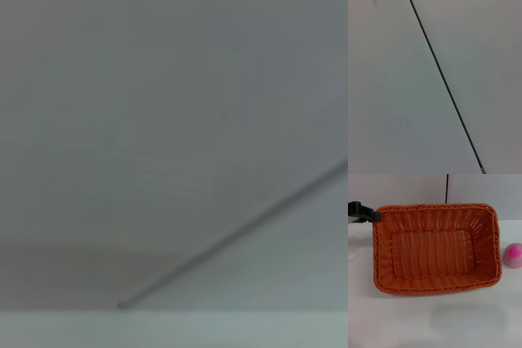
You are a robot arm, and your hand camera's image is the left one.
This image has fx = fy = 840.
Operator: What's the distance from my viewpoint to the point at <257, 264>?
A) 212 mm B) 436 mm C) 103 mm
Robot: B
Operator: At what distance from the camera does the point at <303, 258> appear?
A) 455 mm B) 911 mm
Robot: A
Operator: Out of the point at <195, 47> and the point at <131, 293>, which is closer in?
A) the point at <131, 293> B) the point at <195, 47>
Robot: B
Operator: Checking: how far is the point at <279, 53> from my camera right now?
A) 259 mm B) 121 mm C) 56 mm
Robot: A
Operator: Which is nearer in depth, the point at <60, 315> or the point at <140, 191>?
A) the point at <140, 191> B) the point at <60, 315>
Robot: A
